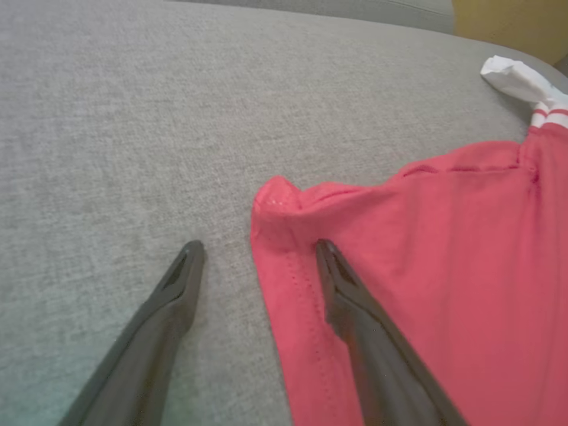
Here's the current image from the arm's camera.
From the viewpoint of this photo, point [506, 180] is 16.4 centimeters away.
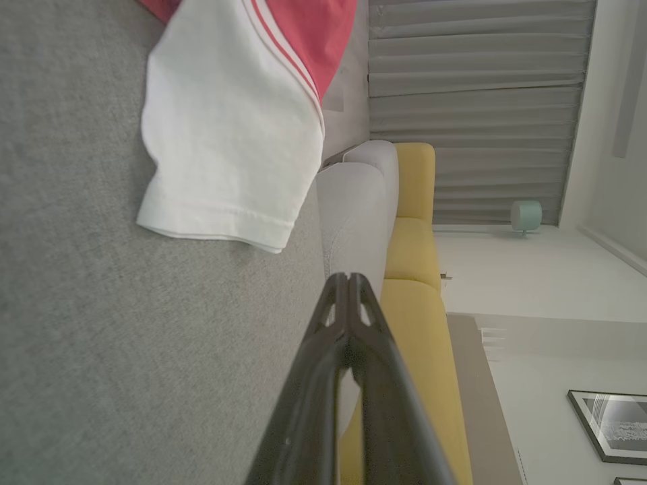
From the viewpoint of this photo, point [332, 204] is 86.6 centimeters away.
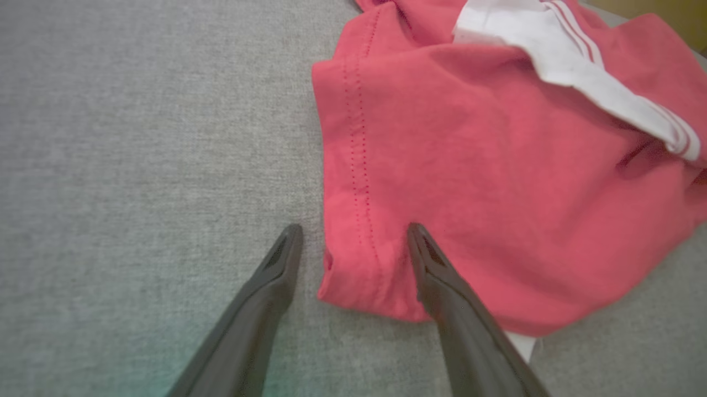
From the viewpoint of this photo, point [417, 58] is 10.3 centimeters away.
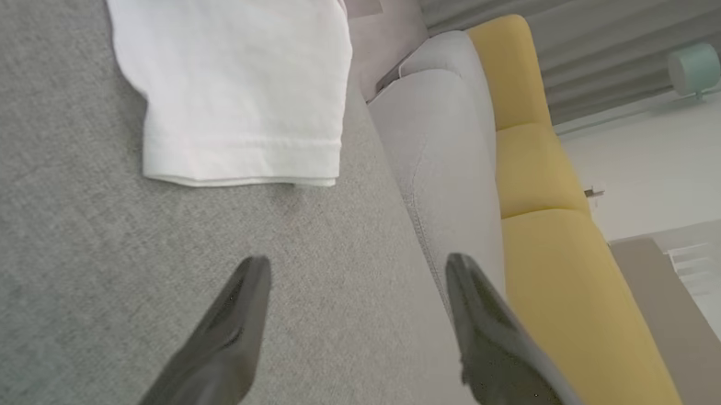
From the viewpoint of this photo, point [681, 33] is 320.2 centimeters away.
